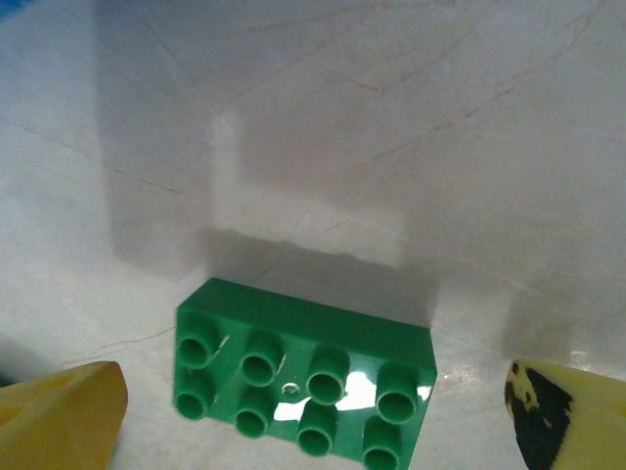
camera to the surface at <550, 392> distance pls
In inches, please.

Approximately 3.0 in.

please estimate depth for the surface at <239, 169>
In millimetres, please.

Approximately 100 mm.

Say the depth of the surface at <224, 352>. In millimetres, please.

Approximately 95 mm.

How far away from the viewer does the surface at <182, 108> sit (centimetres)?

Approximately 9.8 cm.

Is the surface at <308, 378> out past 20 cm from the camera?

No.

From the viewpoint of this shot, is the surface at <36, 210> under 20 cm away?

Yes.

